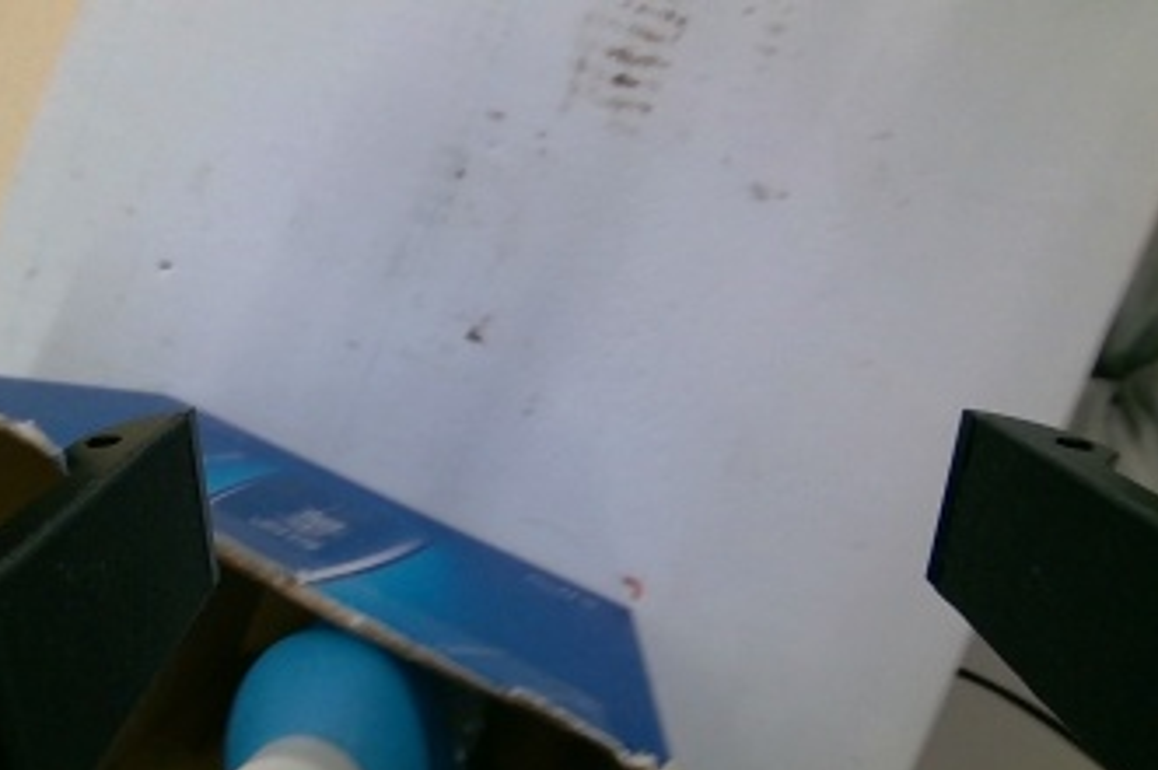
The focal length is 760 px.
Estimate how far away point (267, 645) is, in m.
0.356
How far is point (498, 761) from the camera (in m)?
0.347
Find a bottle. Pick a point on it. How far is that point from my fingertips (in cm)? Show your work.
Where the fingertips would meet: pixel (569, 470), depth ≈ 11.4 cm
Bottle: pixel (341, 757), depth ≈ 16.9 cm
Ahead = object depth − fingertip depth = 16.9 − 11.4 = 5.5 cm
Right of the fingertips ≈ -4.6 cm
Down from the fingertips ≈ 6.8 cm
Total distance = √(ahead² + right² + down²) = √(5.5² + (-4.6)² + 6.8²) = 9.9 cm
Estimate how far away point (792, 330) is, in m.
0.342
